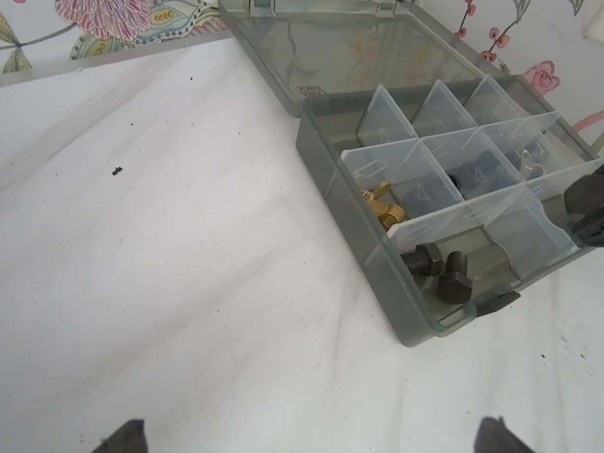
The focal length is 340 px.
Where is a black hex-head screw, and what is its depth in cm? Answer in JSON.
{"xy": [454, 286], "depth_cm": 25.1}
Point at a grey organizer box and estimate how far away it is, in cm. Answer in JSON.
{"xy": [474, 129], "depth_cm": 29.4}
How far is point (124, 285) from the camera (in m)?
0.210
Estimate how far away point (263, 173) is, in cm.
28.3
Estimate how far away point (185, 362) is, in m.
0.198
